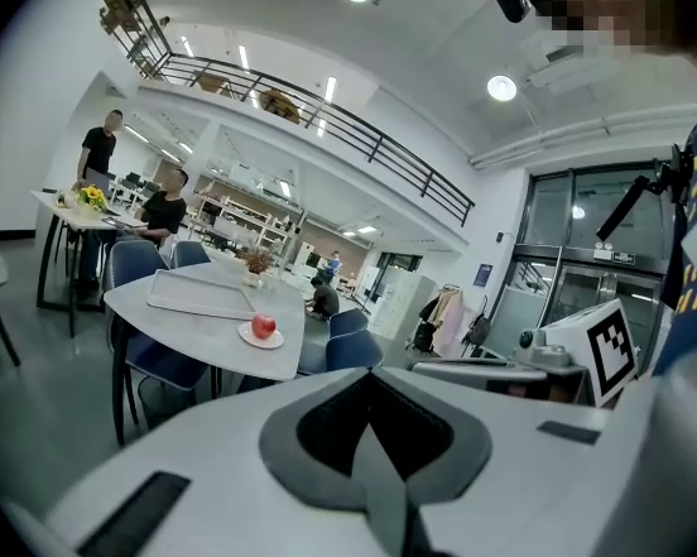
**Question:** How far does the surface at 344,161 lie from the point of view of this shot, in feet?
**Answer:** Approximately 9.4 ft

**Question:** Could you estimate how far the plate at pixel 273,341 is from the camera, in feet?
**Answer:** Approximately 2.0 ft

